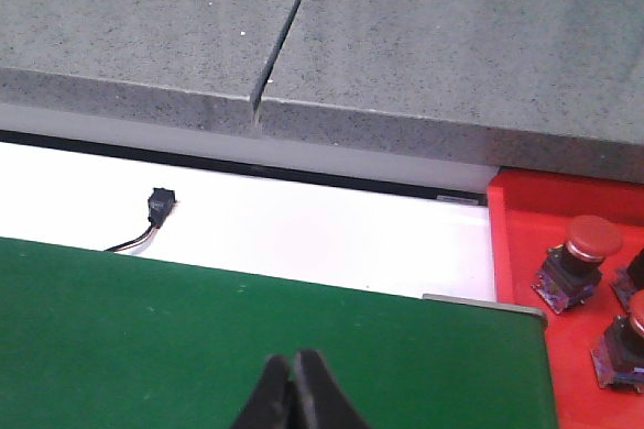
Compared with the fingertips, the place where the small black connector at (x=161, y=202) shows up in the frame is higher.
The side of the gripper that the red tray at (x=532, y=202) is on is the right.
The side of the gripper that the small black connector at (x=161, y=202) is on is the left.
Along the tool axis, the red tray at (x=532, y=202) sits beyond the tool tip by 38 centimeters.
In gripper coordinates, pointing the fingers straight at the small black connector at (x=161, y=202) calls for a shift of 12 centimeters left and 6 centimeters down.
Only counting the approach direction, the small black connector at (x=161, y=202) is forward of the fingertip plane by 38 centimeters.
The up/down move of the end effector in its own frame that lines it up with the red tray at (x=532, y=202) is 6 centimeters down.
